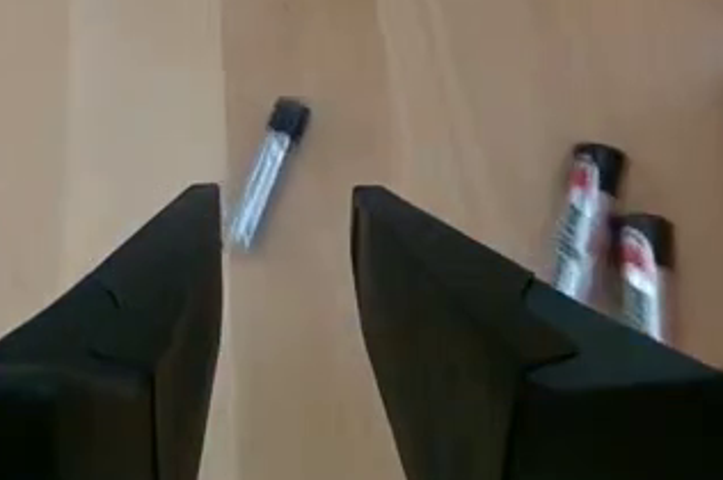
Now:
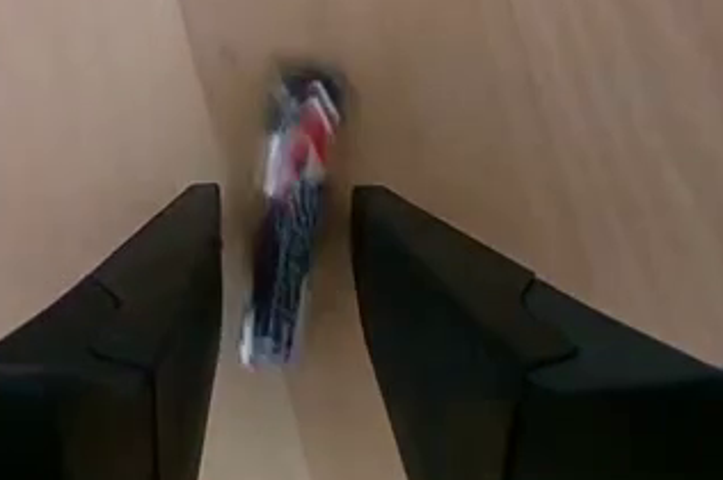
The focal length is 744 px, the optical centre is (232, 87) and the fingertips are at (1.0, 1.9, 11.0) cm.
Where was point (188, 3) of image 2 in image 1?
[228, 67]
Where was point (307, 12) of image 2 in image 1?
[288, 81]
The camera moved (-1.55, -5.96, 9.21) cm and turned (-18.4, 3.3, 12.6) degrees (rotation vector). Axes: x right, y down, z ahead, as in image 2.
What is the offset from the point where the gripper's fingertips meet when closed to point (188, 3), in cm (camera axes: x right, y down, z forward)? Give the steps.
Match in image 1: (228, 67)
Lens distortion: small
Without the rotation = (228, 67) rotated by (18.4, -3.3, -12.6) degrees = (151, -175)
Disparity in y = -175 − 3 = -178 px
Pixels from centre = -175 − 87 = -262 px
Depth = (focal length × move down − pixels from centre × move ahead) ÷ disparity = (744 × (-5.96) − (-262) × 9.21) ÷ (-178) = (-4434.24 − (-2413.02)) ÷ (-178) = -2021.22 ÷ (-178) = 11.4 cm
Right of the camera = (x − centre x) × depth ÷ focal length = (188 − 232) × 11.4 ÷ 744 = -0.7 cm
Down from the camera = (y − centre y) × depth ÷ focal length = (3 − 87) × 11.4 ÷ 744 = -1.3 cm
From the fingertips = (right, down, depth) − fingertips = (-0.7, -1.3, 11.4) − (1.0, 1.9, 11.0) = (-1.7, -3.2, 0.4) cm
If I closed now, would that point be between the fingertips? no
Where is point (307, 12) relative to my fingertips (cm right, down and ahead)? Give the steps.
Match in image 1: (288, 81)
Lens distortion: small
Without the rotation = (288, 81) rotated by (18.4, -3.3, -12.6) degrees = (217, -173)
Disparity in y = -173 − 12 = -185 px
Pixels from centre = -173 − 87 = -260 px
Depth = (focal length × move down − pixels from centre × move ahead) ÷ disparity = (744 × (-5.96) − (-260) × 9.21) ÷ (-185) = (-4434.24 − (-2394.6)) ÷ (-185) = -2039.64 ÷ (-185) = 11.0 cm
Right of the camera = (x − centre x) × depth ÷ focal length = (307 − 232) × 11.0 ÷ 744 = 1.1 cm
Down from the camera = (y − centre y) × depth ÷ focal length = (12 − 87) × 11.0 ÷ 744 = -1.1 cm
From the fingertips = (right, down, depth) − fingertips = (1.1, -1.1, 11.0) − (1.0, 1.9, 11.0) = (0.1, -3.0, 0.0) cm
If I closed now, would that point be between the fingertips? no
